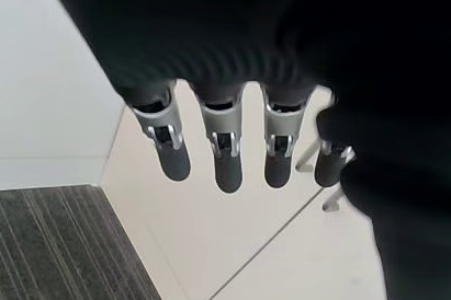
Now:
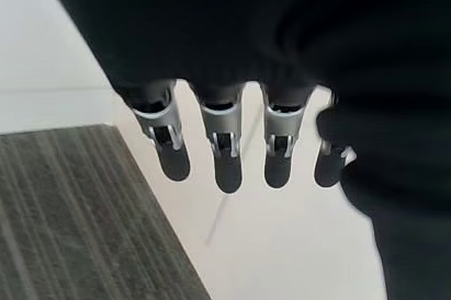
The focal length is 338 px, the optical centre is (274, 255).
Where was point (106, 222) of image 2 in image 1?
[95, 286]
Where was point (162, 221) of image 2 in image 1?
[147, 284]
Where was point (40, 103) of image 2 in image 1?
[31, 165]
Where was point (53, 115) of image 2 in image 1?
[40, 175]
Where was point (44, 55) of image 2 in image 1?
[50, 128]
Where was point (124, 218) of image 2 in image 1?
[111, 281]
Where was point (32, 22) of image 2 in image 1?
[47, 102]
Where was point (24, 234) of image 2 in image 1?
out of view
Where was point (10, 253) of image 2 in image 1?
out of view
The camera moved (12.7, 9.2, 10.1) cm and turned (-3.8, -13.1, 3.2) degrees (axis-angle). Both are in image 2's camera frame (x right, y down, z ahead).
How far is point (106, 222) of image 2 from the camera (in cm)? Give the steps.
In image 1: (95, 286)
Lens distortion: small
Without the rotation = (95, 286) rotated by (3.8, 13.1, -3.2) degrees = (186, 269)
Disparity in x = 186 - 106 = 80 px
Pixels from centre = 186 - 274 = -88 px
Depth = (focal length * move right - pixels from centre * move ahead) / disparity = (338 * 12.7 - (-88) * 10.1) / 80 = (4292.6 - (-888.8)) / 80 = 5181.4 / 80 = 64.8 cm
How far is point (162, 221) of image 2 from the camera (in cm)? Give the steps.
In image 1: (147, 284)
Lens distortion: small
Without the rotation = (147, 284) rotated by (3.8, 13.1, -3.2) degrees = (231, 265)
Disparity in x = 231 - 162 = 69 px
Pixels from centre = 231 - 274 = -43 px
Depth = (focal length * move right - pixels from centre * move ahead) / disparity = (338 * 12.7 - (-43) * 10.1) / 69 = (4292.6 - (-434.3)) / 69 = 4726.9 / 69 = 68.5 cm
